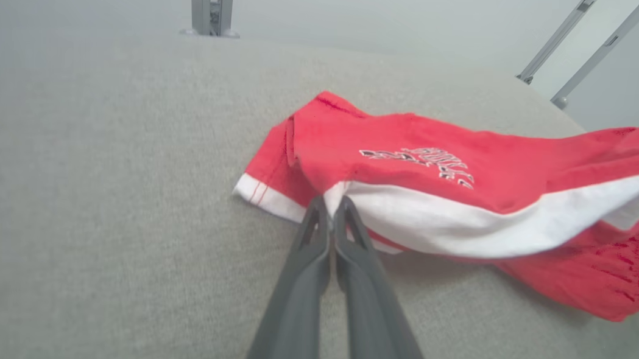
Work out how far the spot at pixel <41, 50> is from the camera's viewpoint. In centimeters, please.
Roughly 23.7 centimeters
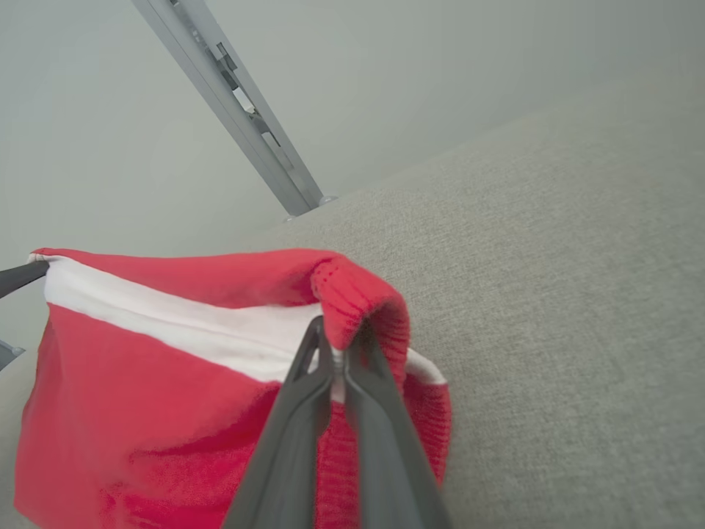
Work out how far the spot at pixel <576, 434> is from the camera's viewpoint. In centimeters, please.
Roughly 10.4 centimeters
